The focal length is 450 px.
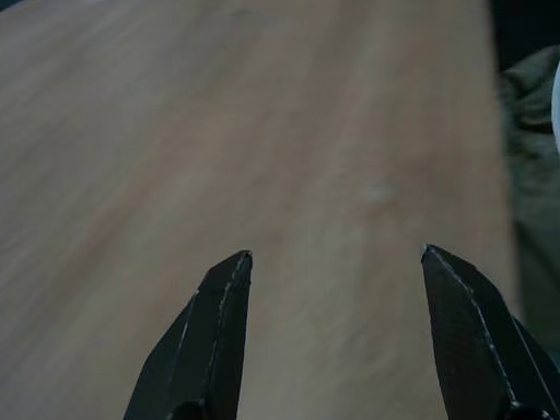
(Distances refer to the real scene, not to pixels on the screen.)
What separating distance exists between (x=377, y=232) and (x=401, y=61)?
219 millimetres

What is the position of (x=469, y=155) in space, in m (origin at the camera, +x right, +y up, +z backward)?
(0.133, 0.038, -0.310)

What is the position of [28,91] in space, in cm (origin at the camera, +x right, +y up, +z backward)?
(-26.7, 12.6, -49.2)

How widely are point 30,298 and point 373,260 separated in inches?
8.06

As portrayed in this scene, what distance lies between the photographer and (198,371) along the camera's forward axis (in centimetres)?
7.2

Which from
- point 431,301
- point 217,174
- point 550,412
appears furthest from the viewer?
point 217,174

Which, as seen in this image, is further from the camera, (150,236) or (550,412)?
(150,236)

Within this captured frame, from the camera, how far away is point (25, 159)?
39.2 centimetres

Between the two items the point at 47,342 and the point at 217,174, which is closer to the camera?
the point at 47,342

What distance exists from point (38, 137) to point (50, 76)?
135mm

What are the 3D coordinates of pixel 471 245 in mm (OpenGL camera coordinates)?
(109, -20, -252)

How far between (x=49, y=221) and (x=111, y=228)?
0.165 feet

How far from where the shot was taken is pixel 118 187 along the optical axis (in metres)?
0.34

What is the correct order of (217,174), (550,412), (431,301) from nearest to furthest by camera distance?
(550,412) → (431,301) → (217,174)

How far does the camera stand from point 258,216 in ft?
0.98

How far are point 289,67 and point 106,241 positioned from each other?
24.8 cm

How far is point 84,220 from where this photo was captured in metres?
0.32

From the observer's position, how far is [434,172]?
0.30m

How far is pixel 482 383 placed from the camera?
0.07 meters

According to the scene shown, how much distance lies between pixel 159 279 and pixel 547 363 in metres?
0.23

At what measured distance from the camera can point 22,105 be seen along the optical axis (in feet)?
1.54

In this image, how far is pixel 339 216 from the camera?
28.8 cm

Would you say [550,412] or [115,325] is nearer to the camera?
[550,412]
